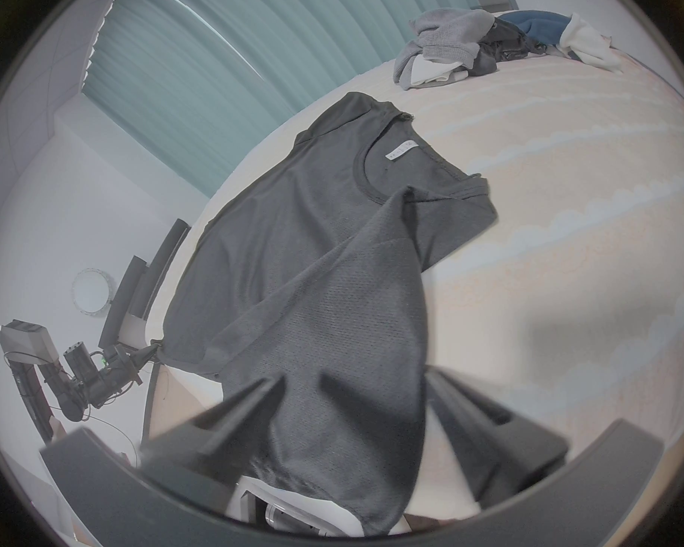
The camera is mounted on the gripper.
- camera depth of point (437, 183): 13.1 centimeters
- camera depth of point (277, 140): 70.8 centimeters
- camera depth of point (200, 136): 143.1 centimeters
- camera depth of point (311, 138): 33.4 centimeters
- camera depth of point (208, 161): 170.5 centimeters
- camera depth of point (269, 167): 45.4 centimeters
